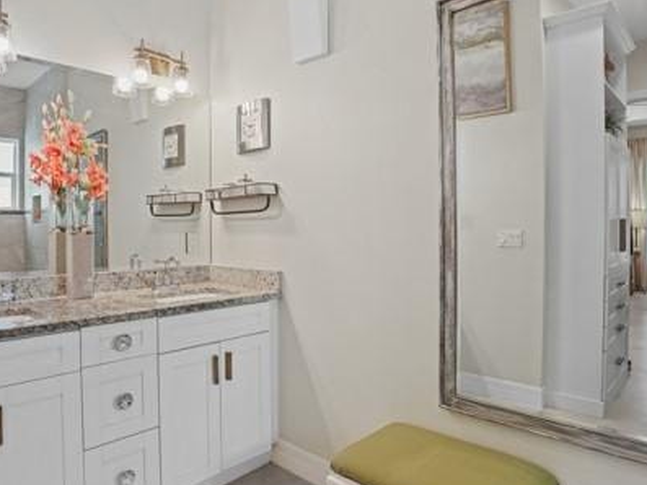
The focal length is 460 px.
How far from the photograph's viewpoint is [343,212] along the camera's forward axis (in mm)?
2155

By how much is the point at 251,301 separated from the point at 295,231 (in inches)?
16.5

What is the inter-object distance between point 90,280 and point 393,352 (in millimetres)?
1484

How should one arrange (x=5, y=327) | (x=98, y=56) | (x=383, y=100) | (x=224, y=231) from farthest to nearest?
(x=224, y=231) → (x=98, y=56) → (x=383, y=100) → (x=5, y=327)

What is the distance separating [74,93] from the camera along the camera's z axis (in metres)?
2.25

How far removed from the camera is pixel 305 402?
7.69ft

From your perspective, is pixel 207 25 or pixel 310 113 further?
pixel 207 25

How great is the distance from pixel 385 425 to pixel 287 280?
86cm

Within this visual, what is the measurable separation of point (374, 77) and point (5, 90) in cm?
168

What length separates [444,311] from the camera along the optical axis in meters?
1.80

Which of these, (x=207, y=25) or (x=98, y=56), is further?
(x=207, y=25)

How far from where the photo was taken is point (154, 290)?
2.51 meters

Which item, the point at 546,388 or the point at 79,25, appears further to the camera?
the point at 79,25

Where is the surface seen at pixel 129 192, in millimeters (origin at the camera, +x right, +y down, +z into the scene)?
(-1073, -275, 2489)

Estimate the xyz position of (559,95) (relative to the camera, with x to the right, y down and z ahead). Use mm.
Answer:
(776, -488, 1554)

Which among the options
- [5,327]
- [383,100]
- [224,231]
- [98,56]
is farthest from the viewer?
[224,231]

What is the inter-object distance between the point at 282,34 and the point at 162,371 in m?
1.76

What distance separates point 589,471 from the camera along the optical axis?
59.2 inches

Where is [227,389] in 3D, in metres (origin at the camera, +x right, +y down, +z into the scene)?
(-0.46, 0.69, 2.17)

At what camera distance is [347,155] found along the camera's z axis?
6.96ft

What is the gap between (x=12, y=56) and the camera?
6.59 ft

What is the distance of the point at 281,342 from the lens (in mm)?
2467

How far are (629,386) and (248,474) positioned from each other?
1749 mm
